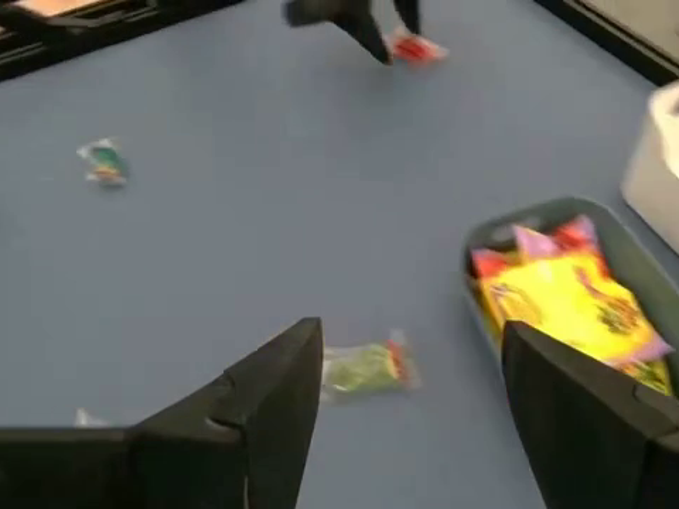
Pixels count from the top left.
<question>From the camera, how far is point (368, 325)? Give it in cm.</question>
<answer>31.5 cm</answer>
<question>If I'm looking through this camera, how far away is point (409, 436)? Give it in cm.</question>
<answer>27.2 cm</answer>
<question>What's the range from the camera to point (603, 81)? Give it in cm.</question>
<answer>41.9 cm</answer>
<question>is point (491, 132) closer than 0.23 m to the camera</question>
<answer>No</answer>
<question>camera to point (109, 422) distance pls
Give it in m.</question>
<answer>0.303 m</answer>
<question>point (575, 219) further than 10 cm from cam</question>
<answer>Yes</answer>
